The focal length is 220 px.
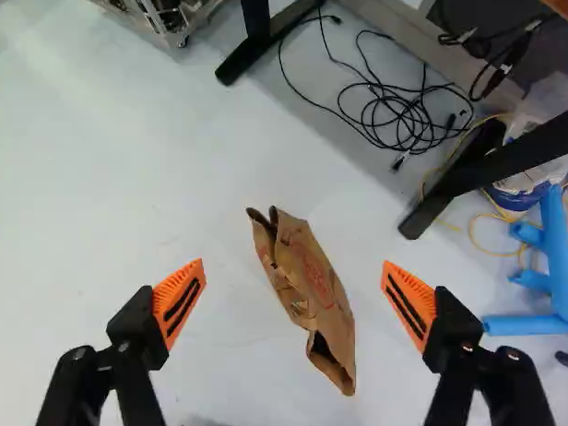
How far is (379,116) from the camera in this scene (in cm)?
84.0

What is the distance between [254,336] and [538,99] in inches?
43.57

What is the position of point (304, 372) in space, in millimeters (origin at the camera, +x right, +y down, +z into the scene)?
(65, 501, 667)

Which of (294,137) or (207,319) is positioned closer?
(207,319)

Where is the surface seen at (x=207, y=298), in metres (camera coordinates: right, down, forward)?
(-0.249, 0.282, 0.725)

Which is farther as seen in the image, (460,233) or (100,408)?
(460,233)

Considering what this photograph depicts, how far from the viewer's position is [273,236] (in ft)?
1.327

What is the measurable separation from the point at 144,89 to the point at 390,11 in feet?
3.312

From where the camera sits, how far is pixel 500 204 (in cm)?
70.7

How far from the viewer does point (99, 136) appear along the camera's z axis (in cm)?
85.7

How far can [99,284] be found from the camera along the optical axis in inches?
29.30

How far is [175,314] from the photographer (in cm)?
13.4

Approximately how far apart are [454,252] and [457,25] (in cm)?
76.6

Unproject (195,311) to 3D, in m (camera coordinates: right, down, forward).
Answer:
(-0.289, 0.322, 0.718)

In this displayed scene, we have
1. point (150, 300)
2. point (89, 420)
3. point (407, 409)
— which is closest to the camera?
point (89, 420)

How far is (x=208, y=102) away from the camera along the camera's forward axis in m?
0.871

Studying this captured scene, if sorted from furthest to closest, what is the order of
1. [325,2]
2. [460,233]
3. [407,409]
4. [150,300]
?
[325,2]
[460,233]
[407,409]
[150,300]

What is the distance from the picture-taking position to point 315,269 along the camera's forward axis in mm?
565

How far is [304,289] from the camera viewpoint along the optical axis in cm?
42.0

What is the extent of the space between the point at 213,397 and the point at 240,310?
0.268 m

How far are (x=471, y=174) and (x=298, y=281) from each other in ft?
1.907

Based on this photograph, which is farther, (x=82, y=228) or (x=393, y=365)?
(x=82, y=228)

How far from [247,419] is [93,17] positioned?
1.693m
